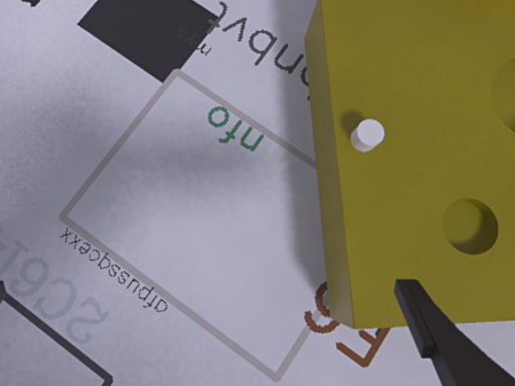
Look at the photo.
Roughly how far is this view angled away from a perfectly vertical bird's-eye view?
9°
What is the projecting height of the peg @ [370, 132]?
1 cm
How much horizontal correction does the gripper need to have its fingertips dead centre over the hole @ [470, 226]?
10 cm
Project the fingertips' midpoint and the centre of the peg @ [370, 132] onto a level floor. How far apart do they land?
8 cm
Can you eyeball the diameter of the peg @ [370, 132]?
1 cm
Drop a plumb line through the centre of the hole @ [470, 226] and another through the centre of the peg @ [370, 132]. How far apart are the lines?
5 cm
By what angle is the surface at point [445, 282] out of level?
0°
